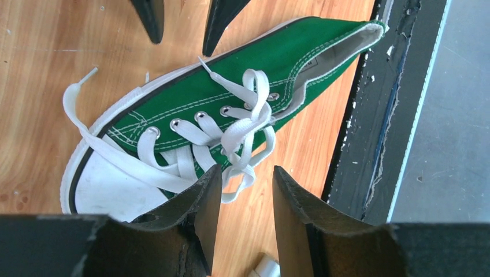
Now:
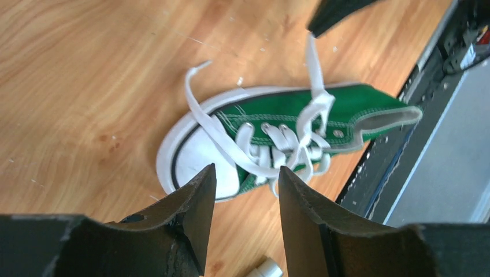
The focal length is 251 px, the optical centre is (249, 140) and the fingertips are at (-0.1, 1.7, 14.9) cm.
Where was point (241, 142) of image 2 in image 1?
[145, 155]
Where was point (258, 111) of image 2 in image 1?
[162, 108]
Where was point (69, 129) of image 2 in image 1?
out of view
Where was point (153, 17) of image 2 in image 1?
out of view
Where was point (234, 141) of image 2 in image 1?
[135, 156]
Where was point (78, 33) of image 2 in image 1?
out of view
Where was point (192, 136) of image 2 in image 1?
[85, 167]
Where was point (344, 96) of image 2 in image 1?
[275, 45]
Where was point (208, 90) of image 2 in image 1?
[110, 100]
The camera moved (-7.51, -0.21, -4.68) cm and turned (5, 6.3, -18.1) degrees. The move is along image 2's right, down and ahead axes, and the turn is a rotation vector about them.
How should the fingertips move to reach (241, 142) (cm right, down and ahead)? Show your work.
Match in image 1: (145, 155)
Lens distortion: small
Corrected for the turn = (145, 155) rotated by (-5, -6.3, 18.1) degrees = (108, 139)
Disparity in x = 108 - 241 = -133 px
Pixels from centre = 108 - 249 = -141 px
Depth = (focal length * move right - pixels from centre * move ahead) / disparity = (251 * (-7.51) - (-141) * (-4.68)) / (-133) = (-1885.01 - 659.88) / (-133) = -2544.89 / (-133) = 19.1 cm
Right of the camera = (x - centre x) * depth / focal length = (241 - 249) * 19.1 / 251 = -0.6 cm
Down from the camera = (y - centre y) * depth / focal length = (142 - 140) * 19.1 / 251 = 0.2 cm
Offset = (right, down, depth) - fingertips = (-0.6, 0.2, 19.1) - (-0.1, 1.7, 14.9) = (-0.5, -1.5, 4.2) cm
Between the fingers? no
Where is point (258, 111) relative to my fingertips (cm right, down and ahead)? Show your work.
Match in image 1: (162, 108)
Lens distortion: small
Corrected for the turn = (162, 108) rotated by (-5, -6.3, 18.1) degrees = (143, 98)
Disparity in x = 143 - 258 = -115 px
Pixels from centre = 143 - 249 = -106 px
Depth = (focal length * move right - pixels from centre * move ahead) / disparity = (251 * (-7.51) - (-106) * (-4.68)) / (-115) = (-1885.01 - 496.08) / (-115) = -2381.09 / (-115) = 20.7 cm
Right of the camera = (x - centre x) * depth / focal length = (258 - 249) * 20.7 / 251 = 0.7 cm
Down from the camera = (y - centre y) * depth / focal length = (111 - 140) * 20.7 / 251 = -2.4 cm
Offset = (right, down, depth) - fingertips = (0.7, -2.4, 20.7) - (-0.1, 1.7, 14.9) = (0.8, -4.1, 5.8) cm
Between the fingers? no
